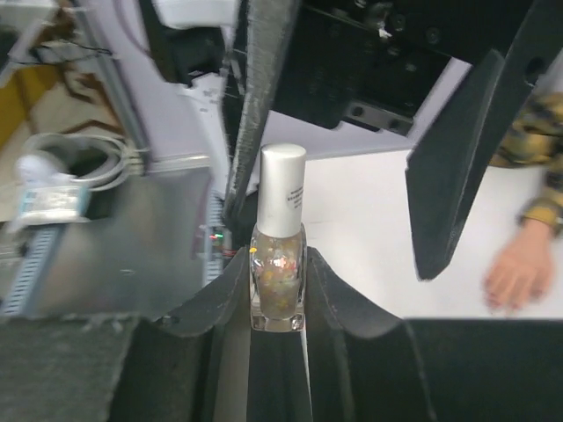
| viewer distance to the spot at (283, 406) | 48 cm |
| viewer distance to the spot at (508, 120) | 12 cm |
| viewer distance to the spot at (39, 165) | 72 cm |
